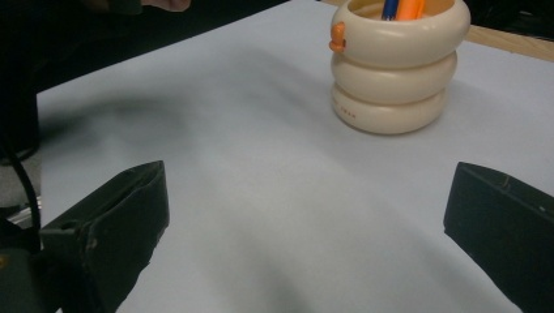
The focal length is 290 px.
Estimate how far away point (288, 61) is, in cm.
38.8
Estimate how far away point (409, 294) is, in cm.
16.1
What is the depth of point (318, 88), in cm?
33.0
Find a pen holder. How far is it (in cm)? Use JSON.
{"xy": [395, 58], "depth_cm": 20.1}
